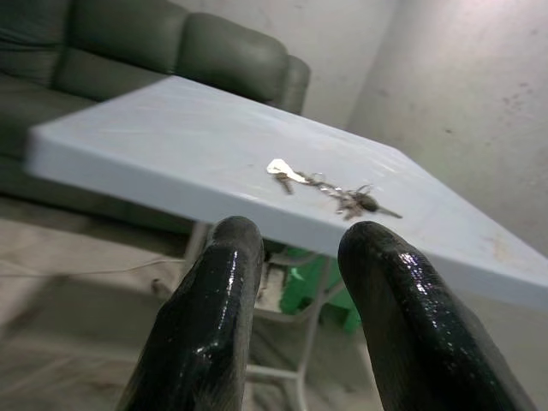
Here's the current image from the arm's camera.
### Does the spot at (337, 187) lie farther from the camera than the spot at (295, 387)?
no

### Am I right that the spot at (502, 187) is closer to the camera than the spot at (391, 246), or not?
no

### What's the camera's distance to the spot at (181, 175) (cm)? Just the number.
36.1

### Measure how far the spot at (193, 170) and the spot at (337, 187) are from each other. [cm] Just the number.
22.2

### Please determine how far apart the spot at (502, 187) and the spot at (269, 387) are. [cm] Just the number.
87.4

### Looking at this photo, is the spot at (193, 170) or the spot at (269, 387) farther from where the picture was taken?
spot at (269, 387)

